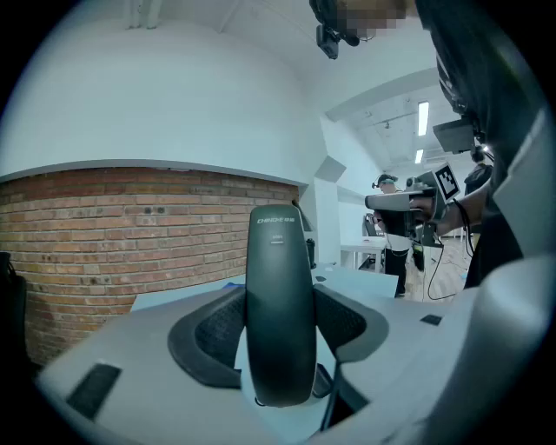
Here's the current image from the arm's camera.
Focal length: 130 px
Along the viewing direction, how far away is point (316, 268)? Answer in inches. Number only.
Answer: 35.5
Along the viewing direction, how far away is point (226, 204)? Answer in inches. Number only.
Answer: 30.9
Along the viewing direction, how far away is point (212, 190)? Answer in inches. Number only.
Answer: 28.7
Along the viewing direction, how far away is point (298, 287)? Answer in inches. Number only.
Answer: 3.3
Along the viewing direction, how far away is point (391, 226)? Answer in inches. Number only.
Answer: 8.3
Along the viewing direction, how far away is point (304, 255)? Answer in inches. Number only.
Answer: 3.8
